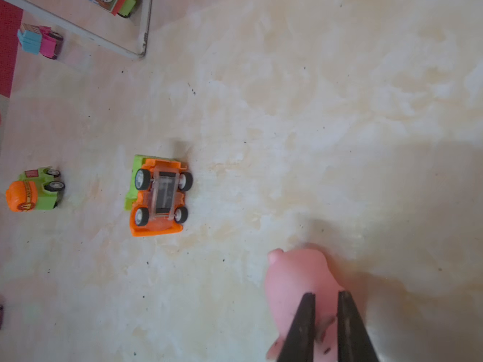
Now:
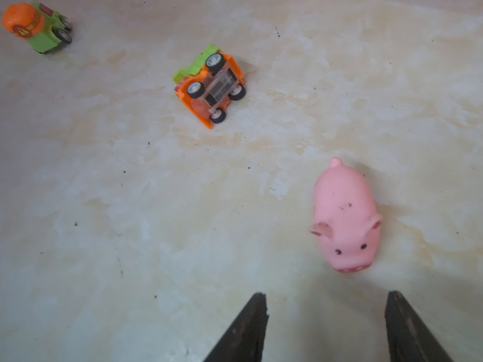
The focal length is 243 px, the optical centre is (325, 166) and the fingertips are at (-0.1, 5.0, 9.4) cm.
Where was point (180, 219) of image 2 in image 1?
[195, 329]
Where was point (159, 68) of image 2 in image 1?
[124, 183]
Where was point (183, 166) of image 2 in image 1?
[178, 277]
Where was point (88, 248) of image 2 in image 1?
out of view
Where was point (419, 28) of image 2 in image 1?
out of view
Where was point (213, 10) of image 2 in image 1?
[136, 93]
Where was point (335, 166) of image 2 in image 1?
[274, 263]
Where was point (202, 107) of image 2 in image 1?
[159, 222]
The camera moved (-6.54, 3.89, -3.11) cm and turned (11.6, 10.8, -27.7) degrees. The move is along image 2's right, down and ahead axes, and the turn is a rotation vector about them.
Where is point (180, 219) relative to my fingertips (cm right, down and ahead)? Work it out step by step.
Match in image 1: (195, 329)
Lens distortion: small
Without the rotation = (195, 329) rotated by (-11.6, -10.8, 27.7) degrees = (-2, 323)
Parallax in x = -2 - 180 = -182 px
Pixels from centre = -2 - 325 = -327 px
Depth = (focal length × move right - pixels from centre × move ahead) / parallax = (243 × (-6.54) - (-327) × (-3.11)) / (-182) = (-1589.22 - 1016.97) / (-182) = -2606.19 / (-182) = 14.3 cm
Right of the camera ≈ -8.6 cm
Down from the camera ≈ 2.9 cm
From the fingertips = (right, down, depth) - fingertips = (-8.6, 2.9, 14.3) - (-0.1, 5.0, 9.4) = (-8.5, -2.1, 4.9) cm
Between the fingers? no
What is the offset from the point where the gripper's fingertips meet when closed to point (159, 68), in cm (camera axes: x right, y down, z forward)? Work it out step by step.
Match in image 1: (124, 183)
Lens distortion: small
Without the rotation = (124, 183) rotated by (-11.6, -10.8, 27.7) degrees = (42, 112)
Parallax in x = 42 - 159 = -117 px
Pixels from centre = 42 - 325 = -283 px
Depth = (focal length × move right - pixels from centre × move ahead) / parallax = (243 × (-6.54) - (-283) × (-3.11)) / (-117) = (-1589.22 - 880.13) / (-117) = -2469.35 / (-117) = 21.1 cm
Right of the camera ≈ -14.5 cm
Down from the camera ≈ -7.9 cm
From the fingertips = (right, down, depth) - fingertips = (-14.5, -7.9, 21.1) - (-0.1, 5.0, 9.4) = (-14.4, -12.9, 11.7) cm
Between the fingers? no
